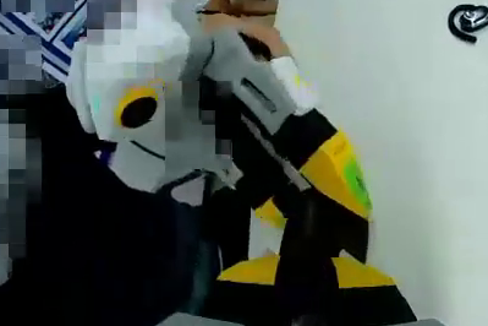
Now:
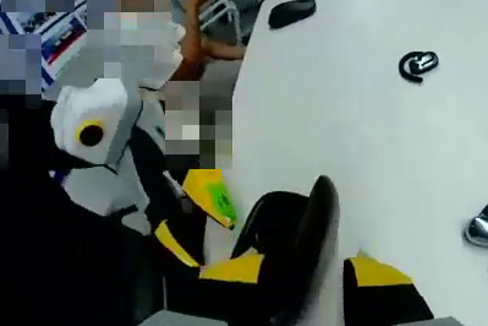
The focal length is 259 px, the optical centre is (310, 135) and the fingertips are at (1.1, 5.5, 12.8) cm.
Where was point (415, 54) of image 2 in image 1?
[465, 8]
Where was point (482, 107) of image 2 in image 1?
out of view
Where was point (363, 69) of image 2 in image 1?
[406, 26]
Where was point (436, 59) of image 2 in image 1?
out of view
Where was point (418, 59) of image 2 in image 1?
[470, 14]
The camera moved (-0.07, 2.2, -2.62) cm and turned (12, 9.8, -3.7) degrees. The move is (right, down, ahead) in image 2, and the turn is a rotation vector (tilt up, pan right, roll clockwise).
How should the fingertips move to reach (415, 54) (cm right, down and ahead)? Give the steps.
Match in image 1: (465, 8)
Lens distortion: too large to triangulate
Estimated depth ≈ 25.1 cm
Right of the camera ≈ 11.2 cm
Down from the camera ≈ -8.7 cm
From the fingertips = (right, down, depth) - fingertips = (11.2, -8.7, 25.1) - (1.1, 5.5, 12.8) = (10.1, -14.2, 12.3) cm
Would closing now pinch that exact spot? no
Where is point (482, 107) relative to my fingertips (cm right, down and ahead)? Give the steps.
Match in image 1: out of view, so can't triangulate
Estimated depth ≈ 18.5 cm
Right of the camera ≈ 14.8 cm
Down from the camera ≈ -2.5 cm
From the fingertips = (right, down, depth) - fingertips = (14.8, -2.5, 18.5) - (1.1, 5.5, 12.8) = (13.7, -8.0, 5.7) cm
Would closing now pinch that exact spot? no
